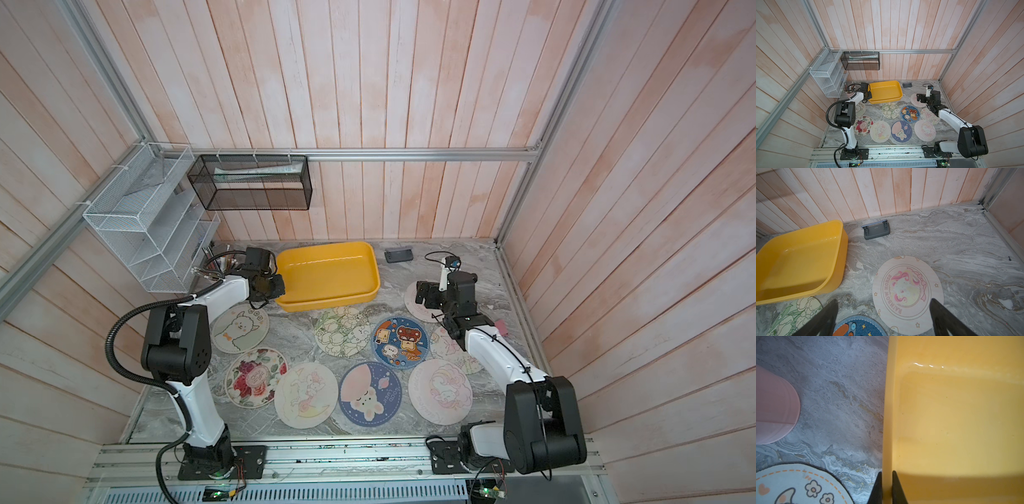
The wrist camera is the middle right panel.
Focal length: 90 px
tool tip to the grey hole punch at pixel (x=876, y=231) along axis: 29.6cm
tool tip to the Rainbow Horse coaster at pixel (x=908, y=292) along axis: 11.3cm
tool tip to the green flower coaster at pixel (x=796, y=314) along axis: 10.7cm
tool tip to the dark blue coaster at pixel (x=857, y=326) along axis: 6.6cm
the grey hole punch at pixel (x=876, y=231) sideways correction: Left: 3.7cm
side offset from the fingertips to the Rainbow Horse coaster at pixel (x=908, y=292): Right: 6.0cm
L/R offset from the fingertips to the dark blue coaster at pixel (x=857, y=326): Left: 6.9cm
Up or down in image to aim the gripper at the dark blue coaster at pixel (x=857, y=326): Down
